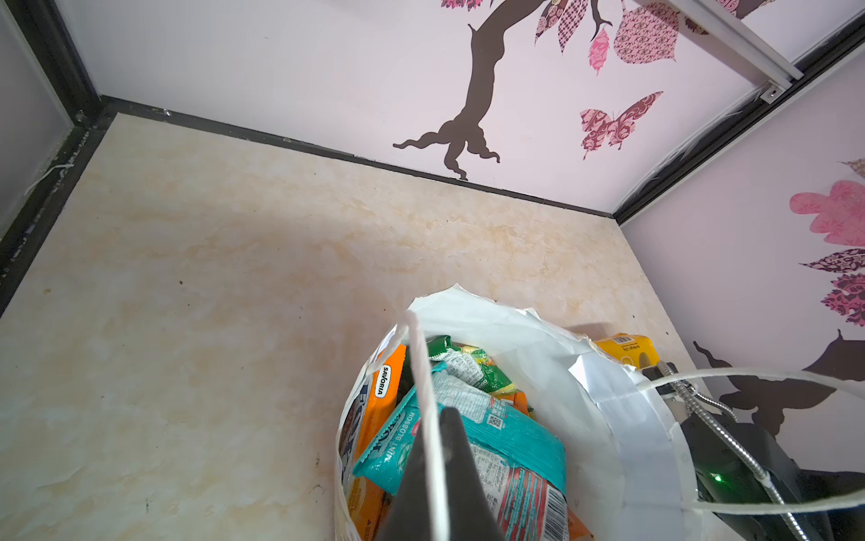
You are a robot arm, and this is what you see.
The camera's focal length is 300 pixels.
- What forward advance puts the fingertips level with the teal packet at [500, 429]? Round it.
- Roughly 10 centimetres.
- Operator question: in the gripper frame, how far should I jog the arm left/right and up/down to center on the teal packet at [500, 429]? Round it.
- It's 5 centimetres right and 14 centimetres down.
